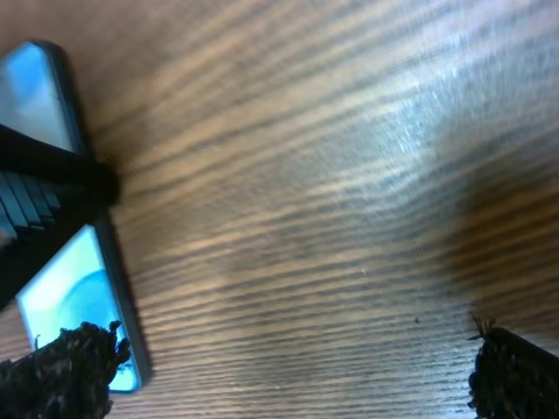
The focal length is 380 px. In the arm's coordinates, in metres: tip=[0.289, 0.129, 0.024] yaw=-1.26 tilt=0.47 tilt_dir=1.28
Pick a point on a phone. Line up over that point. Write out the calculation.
Phone: at (21, 93)
Spot straight below the gripper: (338, 297)
Gap right in the picture ≈ -0.148 m
Gap up in the picture ≈ 0.072 m
Picture right, in the arm's axes = (cos(yaw), sin(yaw)) = (cos(-1.26), sin(-1.26)) = (0.306, -0.952)
Picture up, in the arm's axes = (-sin(yaw), cos(yaw)) = (0.952, 0.306)
Move = gap right × picture right + gap up × picture up = -0.148 × (0.306, -0.952) + 0.072 × (0.952, 0.306) = (0.023, 0.163) m
Target = tip + move = (0.289, 0.129) + (0.023, 0.163) = (0.312, 0.292) m
Distance to move = √(0.023² + 0.163²) = 0.165 m
Lined up before the move (within 0.02 m)? 0.165 ≥ 0.02, so no
